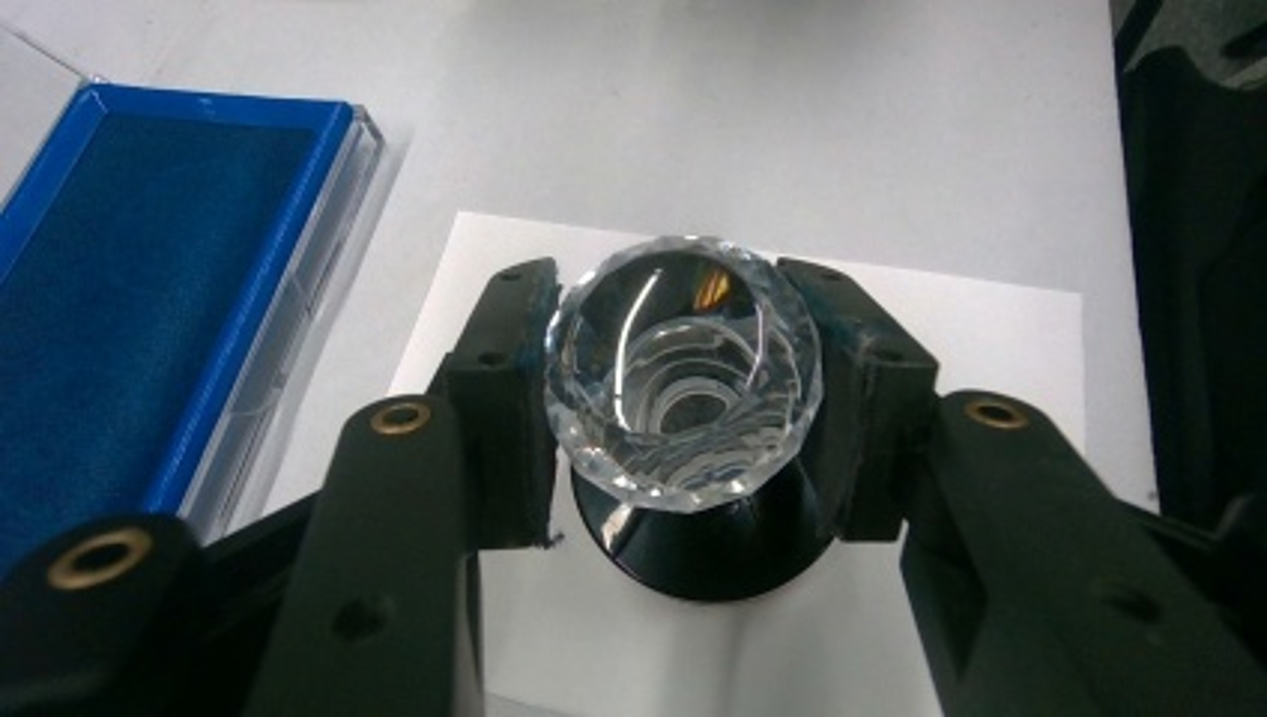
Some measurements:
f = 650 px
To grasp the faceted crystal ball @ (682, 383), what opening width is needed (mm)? 35
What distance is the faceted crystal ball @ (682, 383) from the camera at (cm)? 8.6
